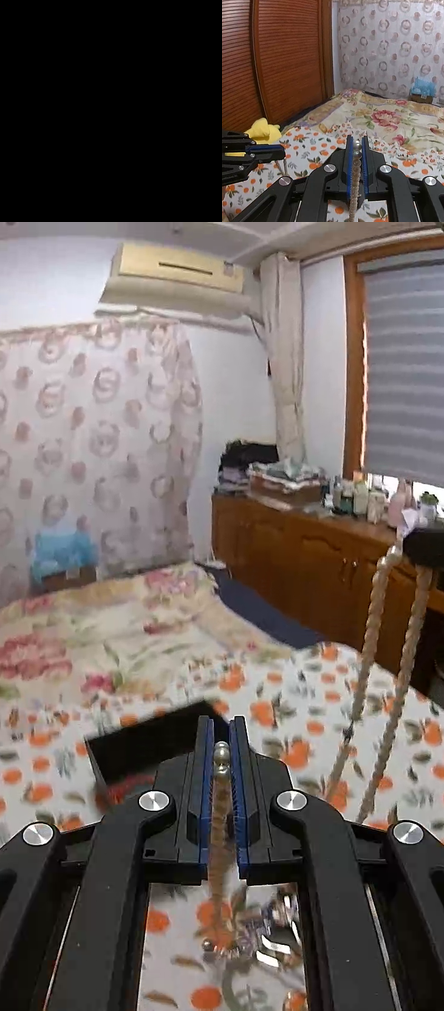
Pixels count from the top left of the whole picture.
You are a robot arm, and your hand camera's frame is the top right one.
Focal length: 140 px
Tell me the distance from the viewpoint to point (426, 116). Answer in feet. Round it. Digits only.
4
Point (334, 100) further away than point (291, 23)? True or false?
true
camera to point (442, 40) distance pls
Answer in feet. Round it. Digits only.
4
Which of point (339, 108) or point (407, 30) is the shorter distance from the camera?
point (339, 108)
